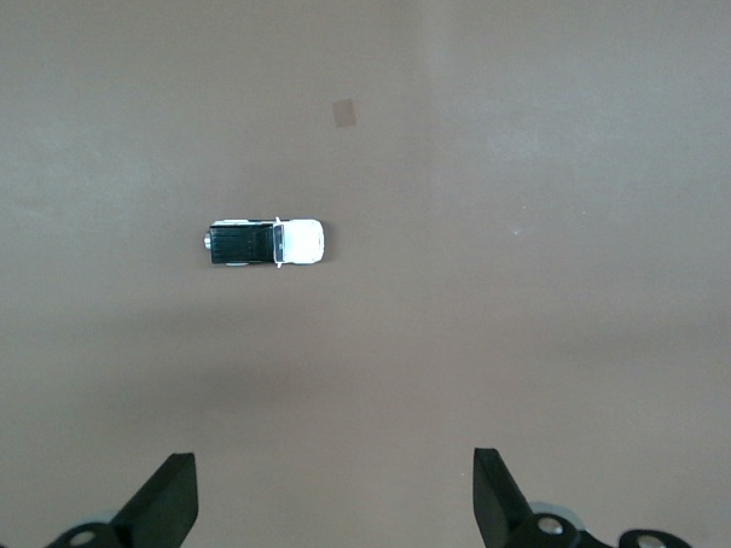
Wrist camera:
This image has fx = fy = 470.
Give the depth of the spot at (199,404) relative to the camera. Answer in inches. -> 23.3in
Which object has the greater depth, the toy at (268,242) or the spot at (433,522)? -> the spot at (433,522)
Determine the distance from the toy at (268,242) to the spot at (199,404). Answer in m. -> 0.239m
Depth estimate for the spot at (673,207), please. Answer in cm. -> 55.0cm
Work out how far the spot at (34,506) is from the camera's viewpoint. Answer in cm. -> 61.4cm
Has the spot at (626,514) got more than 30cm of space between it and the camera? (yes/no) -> yes
